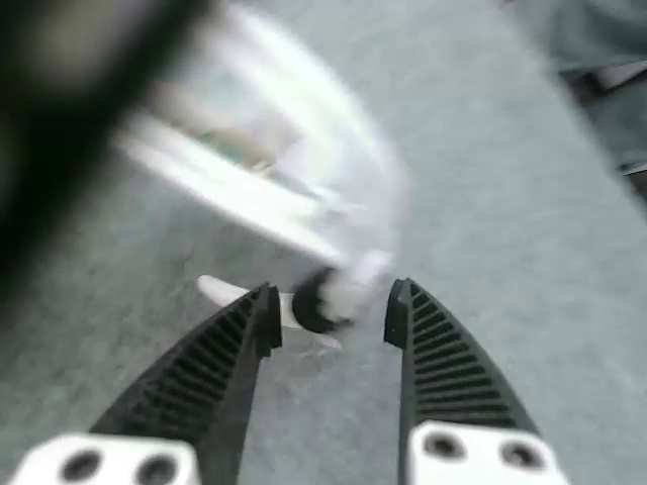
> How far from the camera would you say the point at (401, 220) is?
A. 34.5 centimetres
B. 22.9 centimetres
A
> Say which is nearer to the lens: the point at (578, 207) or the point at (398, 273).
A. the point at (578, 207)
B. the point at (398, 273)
B
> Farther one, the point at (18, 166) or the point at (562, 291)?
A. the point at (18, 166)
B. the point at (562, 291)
B
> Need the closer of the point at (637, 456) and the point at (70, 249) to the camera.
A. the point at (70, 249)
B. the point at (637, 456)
A
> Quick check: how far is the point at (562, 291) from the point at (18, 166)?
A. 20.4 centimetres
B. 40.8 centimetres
B
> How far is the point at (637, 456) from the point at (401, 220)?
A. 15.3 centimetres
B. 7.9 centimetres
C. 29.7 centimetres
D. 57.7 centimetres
C
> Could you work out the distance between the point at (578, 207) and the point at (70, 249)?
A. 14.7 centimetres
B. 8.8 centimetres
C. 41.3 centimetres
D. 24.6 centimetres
C
